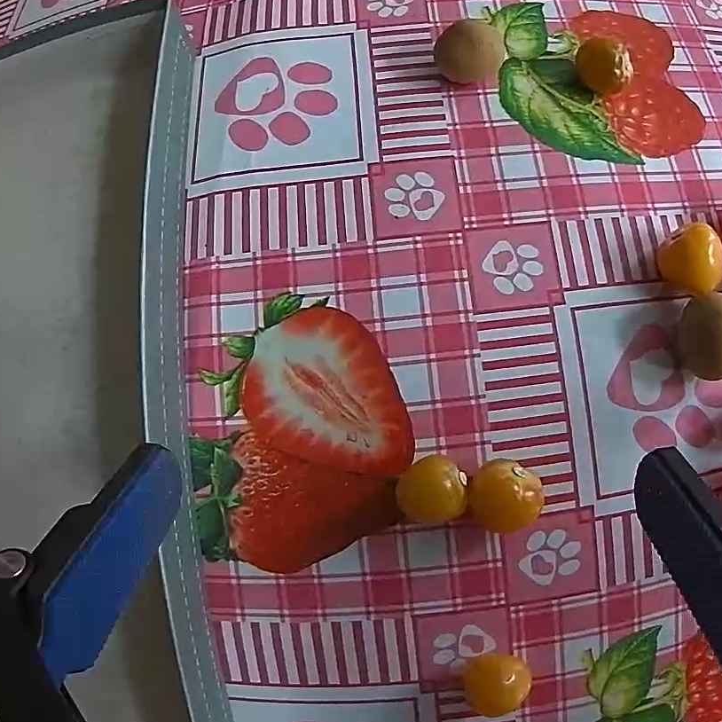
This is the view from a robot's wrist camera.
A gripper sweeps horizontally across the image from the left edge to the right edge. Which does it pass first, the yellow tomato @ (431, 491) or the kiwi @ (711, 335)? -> The yellow tomato
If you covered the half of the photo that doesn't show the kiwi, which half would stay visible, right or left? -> Right
